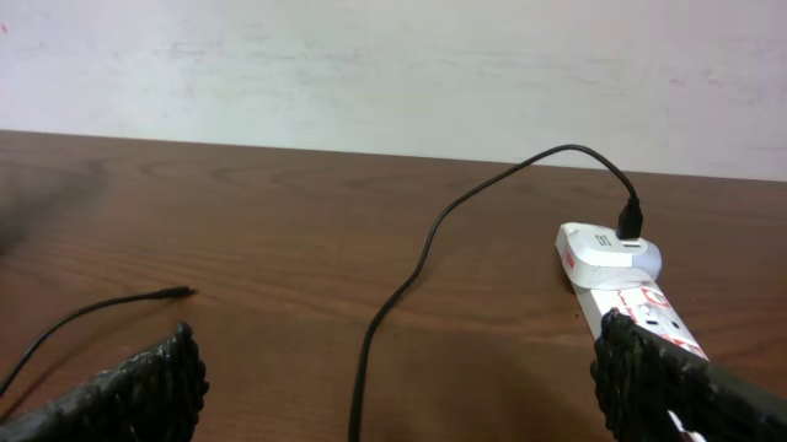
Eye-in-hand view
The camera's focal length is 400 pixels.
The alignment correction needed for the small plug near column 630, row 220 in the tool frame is 19.8 centimeters right and 6.6 centimeters down.
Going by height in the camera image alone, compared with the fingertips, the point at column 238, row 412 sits lower.
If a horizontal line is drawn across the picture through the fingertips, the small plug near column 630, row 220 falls above it.
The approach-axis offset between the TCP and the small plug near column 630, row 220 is 22.8 centimeters.
